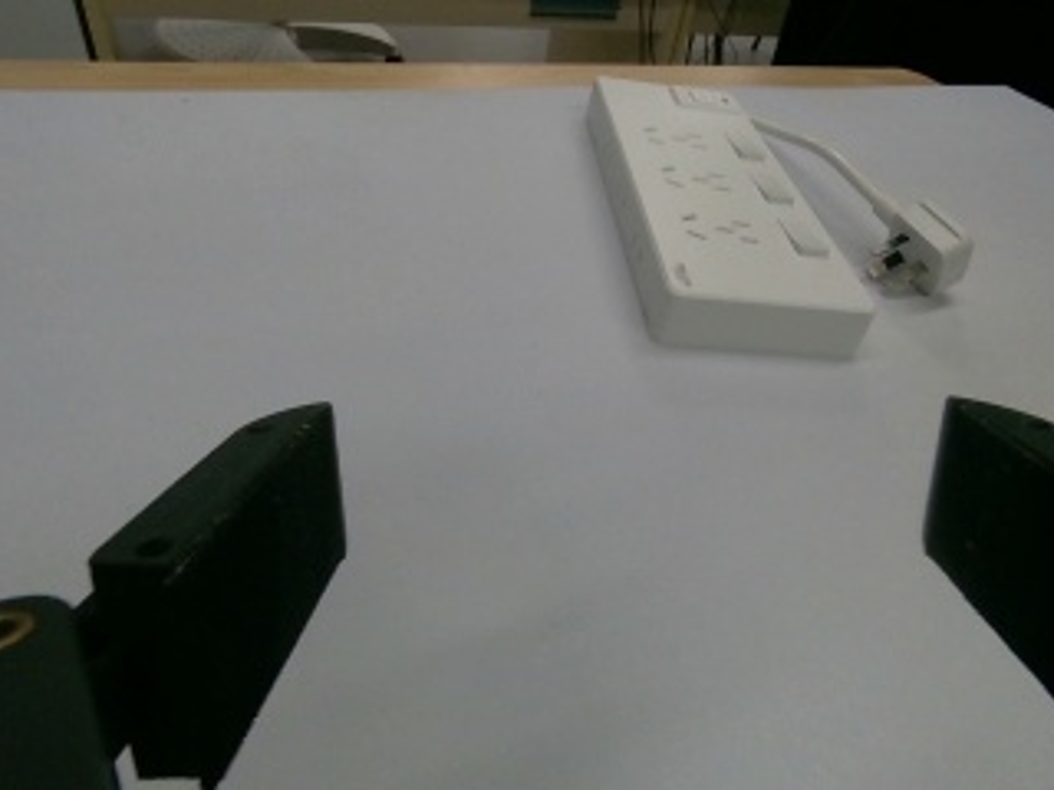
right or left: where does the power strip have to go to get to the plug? Right
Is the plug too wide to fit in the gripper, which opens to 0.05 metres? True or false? False
